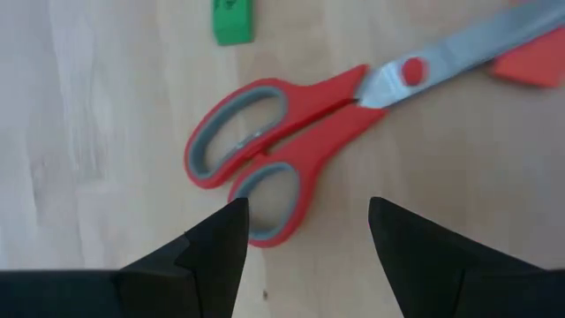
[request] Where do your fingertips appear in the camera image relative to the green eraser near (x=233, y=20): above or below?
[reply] below
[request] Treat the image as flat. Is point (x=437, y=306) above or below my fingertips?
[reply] below
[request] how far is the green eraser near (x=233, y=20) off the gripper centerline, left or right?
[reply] left by 1.4 inches
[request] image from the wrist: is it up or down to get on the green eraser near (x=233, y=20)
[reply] up
